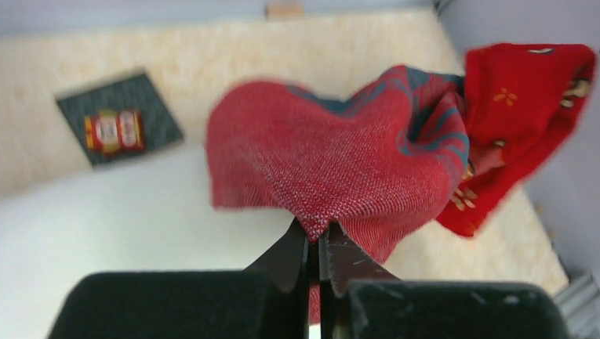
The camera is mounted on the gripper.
[request] camera to the spot at pixel column 169, row 229 distance pls
(in m) Format: JSON
[reply] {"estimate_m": 0.349}
[request] depth from camera for the pillow near column 96, row 223
(in m) Format: JSON
[reply] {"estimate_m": 0.334}
[request] Check: the spot at pixel column 220, row 45 nearer than 1 m to camera? Format: JSON
[reply] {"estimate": true}
[request] which is nearer, the spot at pixel column 132, row 236 or the spot at pixel column 140, row 123
Format: JSON
[reply] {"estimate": "spot at pixel column 132, row 236"}
[request] Where along the depth axis is the red label near column 119, row 128, counting from the camera? (in m) Format: JSON
[reply] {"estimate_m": 0.480}
[request] Please compare the spot at pixel column 27, row 136 and the spot at pixel column 554, row 9 and say which is nearer to the camera. Format: JSON
[reply] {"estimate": "spot at pixel column 27, row 136"}
